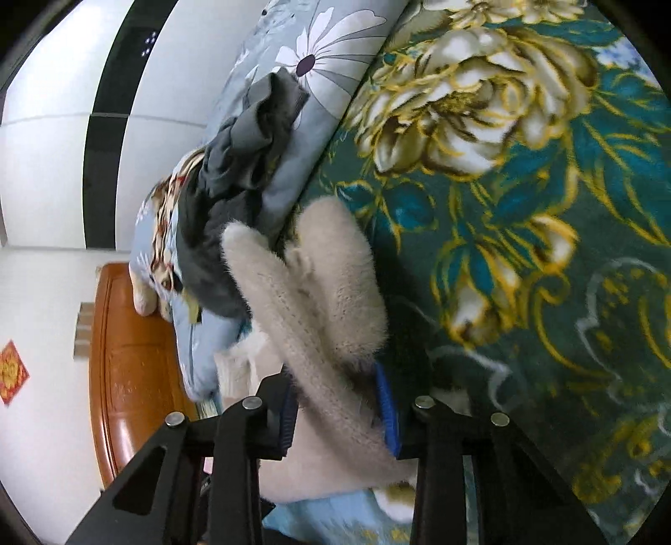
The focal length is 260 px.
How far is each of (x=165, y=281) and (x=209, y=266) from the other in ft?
1.234

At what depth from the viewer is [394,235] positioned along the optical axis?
0.657 feet

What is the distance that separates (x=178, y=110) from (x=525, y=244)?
173.9 centimetres

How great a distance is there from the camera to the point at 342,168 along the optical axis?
0.254 meters

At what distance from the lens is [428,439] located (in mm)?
60

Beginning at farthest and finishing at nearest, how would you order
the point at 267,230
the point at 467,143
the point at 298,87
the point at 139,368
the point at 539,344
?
1. the point at 139,368
2. the point at 267,230
3. the point at 298,87
4. the point at 467,143
5. the point at 539,344

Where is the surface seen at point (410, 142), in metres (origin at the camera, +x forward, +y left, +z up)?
(0.183, -0.063, 0.122)

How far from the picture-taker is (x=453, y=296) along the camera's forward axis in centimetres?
15.9

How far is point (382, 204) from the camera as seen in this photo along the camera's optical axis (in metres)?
0.211

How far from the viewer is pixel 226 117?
0.650m

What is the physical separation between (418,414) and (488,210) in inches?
5.18

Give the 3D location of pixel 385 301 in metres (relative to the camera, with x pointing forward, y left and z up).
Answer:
(0.207, -0.041, -0.010)

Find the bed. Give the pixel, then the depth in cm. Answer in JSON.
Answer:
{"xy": [545, 210], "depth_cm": 10.7}

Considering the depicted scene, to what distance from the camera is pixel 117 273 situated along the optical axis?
127.7cm

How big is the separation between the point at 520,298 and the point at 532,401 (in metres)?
0.063

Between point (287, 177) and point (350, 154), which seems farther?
point (287, 177)

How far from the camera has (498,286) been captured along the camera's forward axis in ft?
0.438

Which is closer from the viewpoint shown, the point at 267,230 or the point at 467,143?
the point at 467,143
